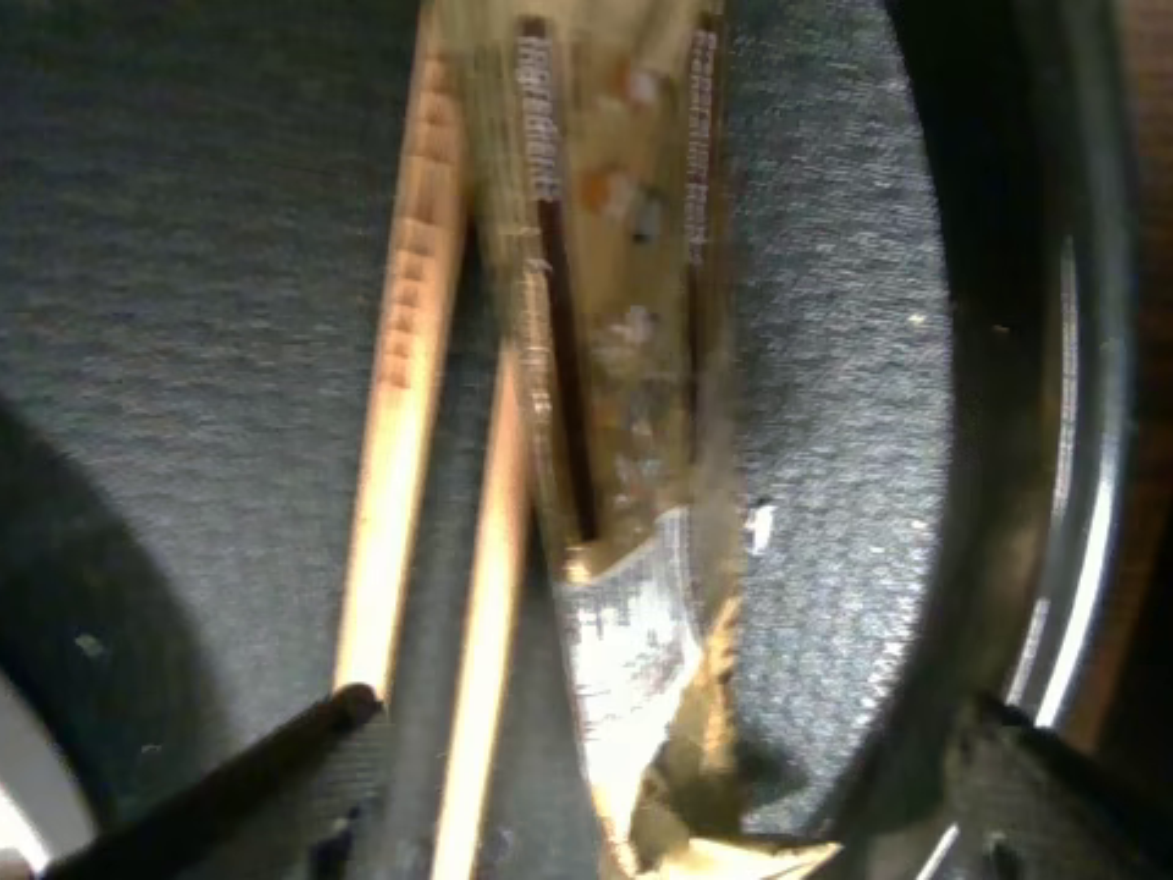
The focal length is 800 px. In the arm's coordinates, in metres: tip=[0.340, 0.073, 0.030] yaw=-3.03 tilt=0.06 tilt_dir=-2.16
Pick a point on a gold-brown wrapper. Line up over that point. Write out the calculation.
Gold-brown wrapper: at (558, 121)
Where the gripper would land: (653, 568)
Error right in the image ≈ -0.009 m
Error up in the image ≈ 0.067 m
Image right, in the arm's axes = (cos(yaw), sin(yaw)) = (cos(-3.03), sin(-3.03)) = (-0.994, -0.111)
Image up, in the arm's axes = (-sin(yaw), cos(yaw)) = (0.111, -0.994)
Move = error right × image right + error up × image up = -0.009 × (-0.994, -0.111) + 0.067 × (0.111, -0.994) = (0.016, -0.066) m
New position = tip + move = (0.340, 0.073) + (0.016, -0.066) = (0.356, 0.007) m
Distance to move = √(0.016² + (-0.066)²) = 0.068 m
Lined up before moving (within 0.02 m)? 0.068 ≥ 0.02, so no
